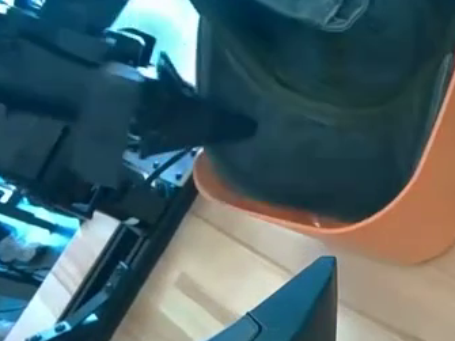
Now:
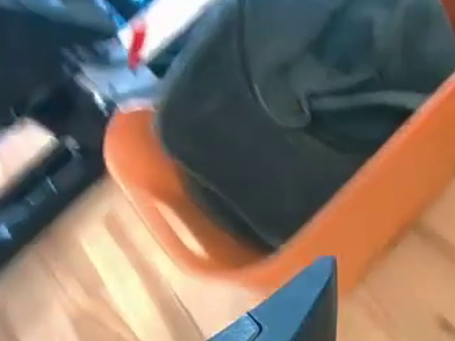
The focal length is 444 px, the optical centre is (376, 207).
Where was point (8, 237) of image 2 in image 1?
[96, 324]
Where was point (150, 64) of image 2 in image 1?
hidden
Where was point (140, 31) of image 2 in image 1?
hidden
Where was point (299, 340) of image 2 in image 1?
on the gripper
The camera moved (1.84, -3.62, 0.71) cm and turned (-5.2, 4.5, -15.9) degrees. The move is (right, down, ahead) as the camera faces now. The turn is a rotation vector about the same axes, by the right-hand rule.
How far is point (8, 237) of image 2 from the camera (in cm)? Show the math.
Same point in image 1: (96, 324)
Lens distortion: too large to triangulate
Depth by eye ≈ 42.7 cm
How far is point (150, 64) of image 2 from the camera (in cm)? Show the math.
Same point in image 1: hidden, so can't triangulate
Depth by eye ≈ 48.9 cm
